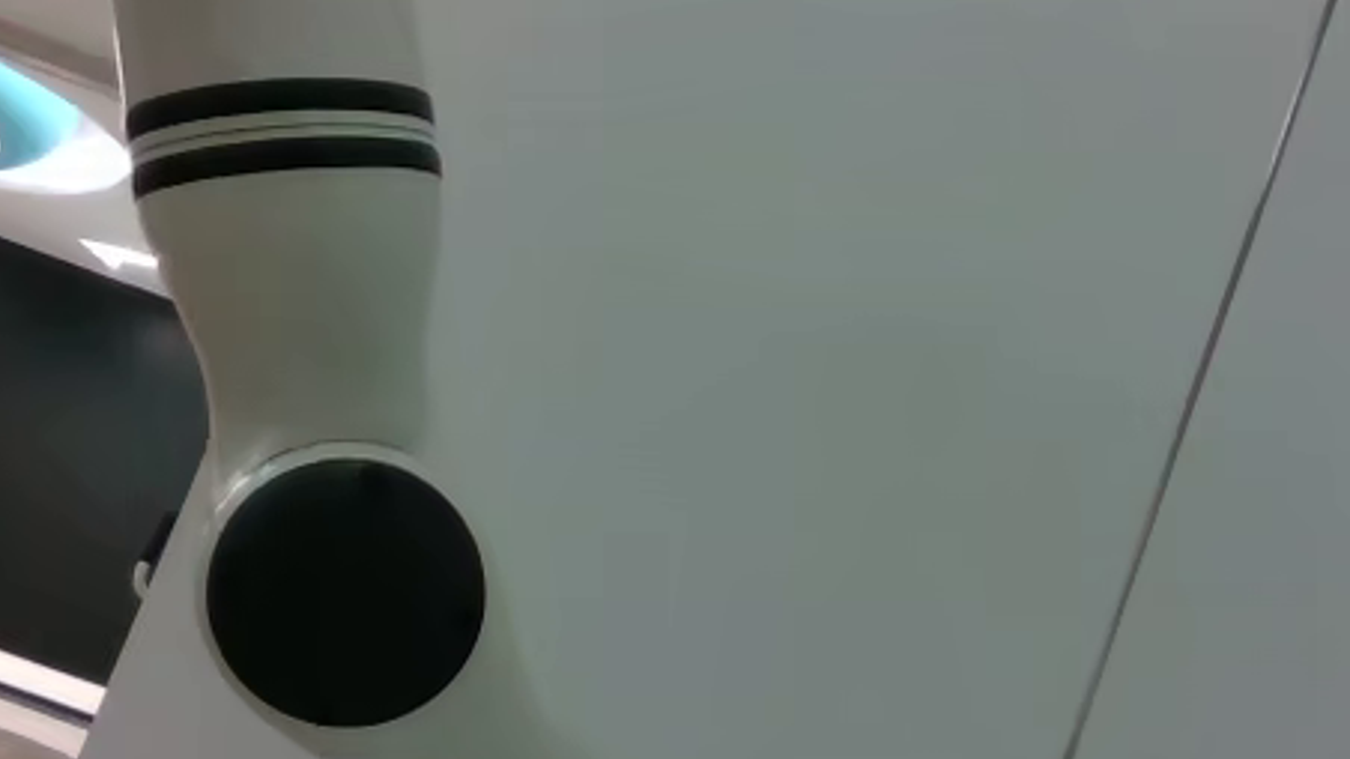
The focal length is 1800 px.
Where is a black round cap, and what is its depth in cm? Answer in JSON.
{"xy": [344, 590], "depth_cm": 38.1}
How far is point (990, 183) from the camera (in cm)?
73.1
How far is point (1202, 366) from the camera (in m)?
0.730
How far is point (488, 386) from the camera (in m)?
0.709
